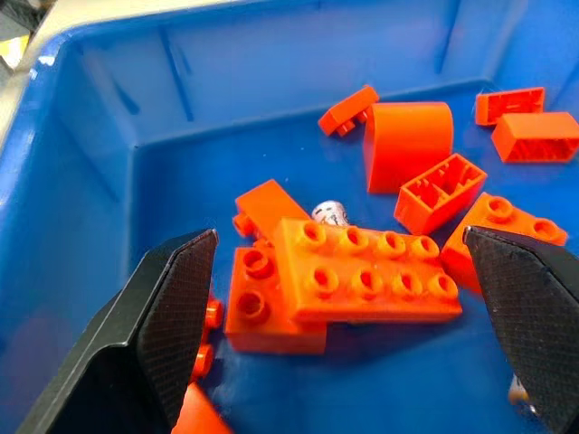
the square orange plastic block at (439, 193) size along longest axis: 4.0 cm
